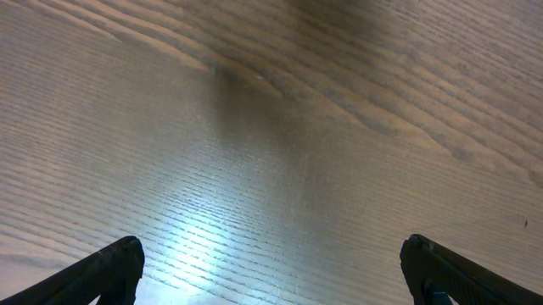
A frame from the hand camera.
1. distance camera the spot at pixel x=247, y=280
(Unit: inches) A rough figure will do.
9
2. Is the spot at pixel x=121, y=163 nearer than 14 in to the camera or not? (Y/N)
Y.
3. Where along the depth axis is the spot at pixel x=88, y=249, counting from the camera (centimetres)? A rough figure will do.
22
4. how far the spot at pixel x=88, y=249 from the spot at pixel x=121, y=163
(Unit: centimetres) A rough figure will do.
8
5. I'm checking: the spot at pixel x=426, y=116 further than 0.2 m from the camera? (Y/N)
Y.
